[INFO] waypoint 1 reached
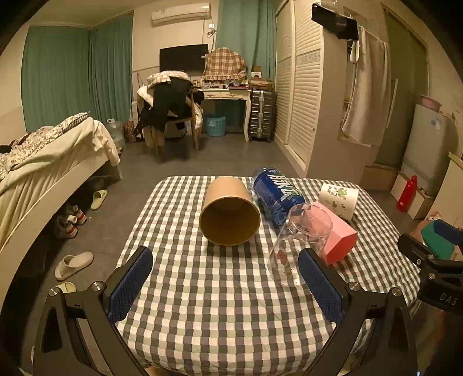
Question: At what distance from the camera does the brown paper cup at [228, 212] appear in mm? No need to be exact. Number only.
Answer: 323

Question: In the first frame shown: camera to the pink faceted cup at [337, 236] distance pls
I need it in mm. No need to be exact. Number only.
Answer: 210

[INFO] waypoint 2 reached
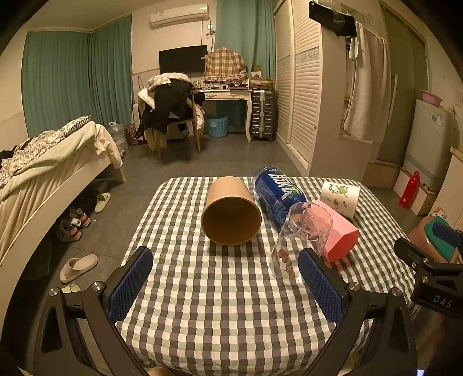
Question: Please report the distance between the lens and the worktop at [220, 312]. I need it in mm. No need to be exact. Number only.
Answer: 183

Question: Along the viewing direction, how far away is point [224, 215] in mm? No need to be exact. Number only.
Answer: 323

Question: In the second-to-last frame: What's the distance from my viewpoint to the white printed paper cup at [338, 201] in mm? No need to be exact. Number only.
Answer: 301

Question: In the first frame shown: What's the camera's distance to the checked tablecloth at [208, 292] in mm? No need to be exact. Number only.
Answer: 205

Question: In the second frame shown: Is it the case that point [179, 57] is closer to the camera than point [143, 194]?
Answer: No.

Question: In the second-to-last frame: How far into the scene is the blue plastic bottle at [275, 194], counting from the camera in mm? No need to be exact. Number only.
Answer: 291

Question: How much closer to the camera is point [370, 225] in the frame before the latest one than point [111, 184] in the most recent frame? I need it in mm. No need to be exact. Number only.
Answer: 1189

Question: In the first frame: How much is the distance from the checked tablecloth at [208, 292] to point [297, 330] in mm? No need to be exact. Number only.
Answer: 125

